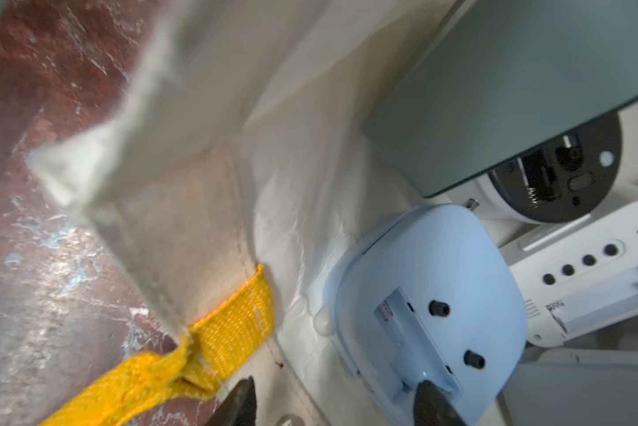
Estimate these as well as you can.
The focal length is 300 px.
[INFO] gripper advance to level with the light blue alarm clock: 4cm
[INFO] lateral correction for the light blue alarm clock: right
